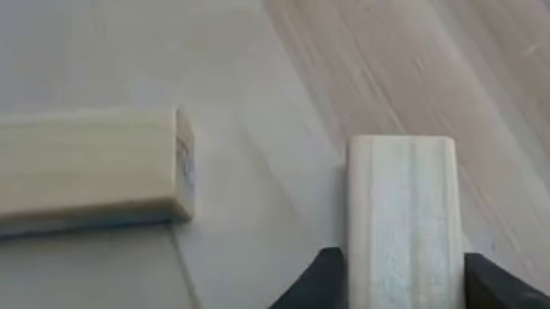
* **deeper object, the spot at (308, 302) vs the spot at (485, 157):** the spot at (485, 157)
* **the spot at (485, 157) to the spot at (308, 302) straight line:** 6.6 cm
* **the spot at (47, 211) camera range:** 10.9 cm
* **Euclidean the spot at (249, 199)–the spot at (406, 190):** 3.9 cm
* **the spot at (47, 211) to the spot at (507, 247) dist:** 10.2 cm
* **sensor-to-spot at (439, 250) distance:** 9.4 cm
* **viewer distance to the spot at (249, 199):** 12.1 cm
